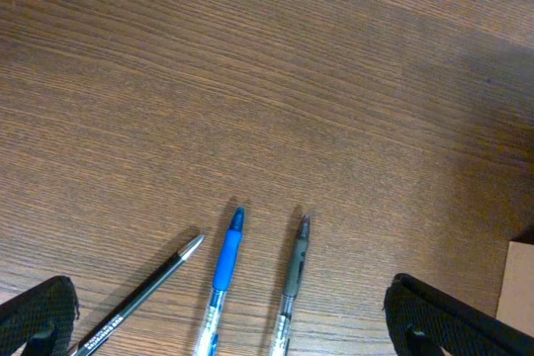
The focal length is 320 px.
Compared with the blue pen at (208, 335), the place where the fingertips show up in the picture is higher.
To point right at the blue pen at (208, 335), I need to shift 1.8cm left and 11.9cm down.
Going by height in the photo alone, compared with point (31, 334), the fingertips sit higher.
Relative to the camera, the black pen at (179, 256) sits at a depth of 21.6cm.
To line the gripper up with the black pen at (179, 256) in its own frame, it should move 3.7cm left and 7.0cm down.
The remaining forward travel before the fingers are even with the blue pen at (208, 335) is 7.7cm.
